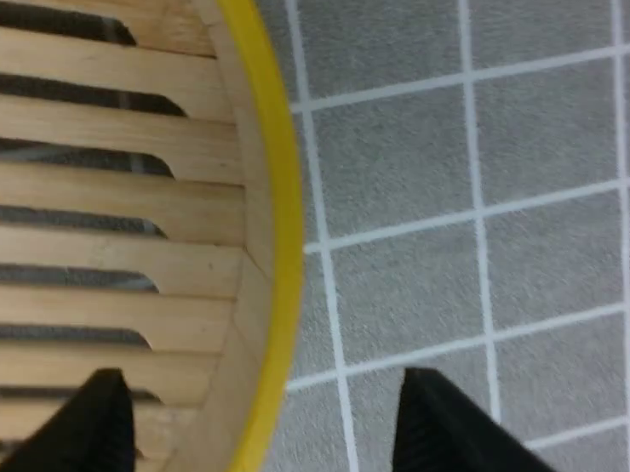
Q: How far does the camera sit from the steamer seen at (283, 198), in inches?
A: About 5.9 in.
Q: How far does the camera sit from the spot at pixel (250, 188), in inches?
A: About 6.7 in.
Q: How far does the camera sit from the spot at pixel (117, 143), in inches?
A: About 6.5 in.
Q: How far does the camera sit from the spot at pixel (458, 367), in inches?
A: About 9.1 in.
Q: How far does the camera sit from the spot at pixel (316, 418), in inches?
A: About 8.7 in.
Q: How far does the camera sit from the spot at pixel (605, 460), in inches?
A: About 10.0 in.
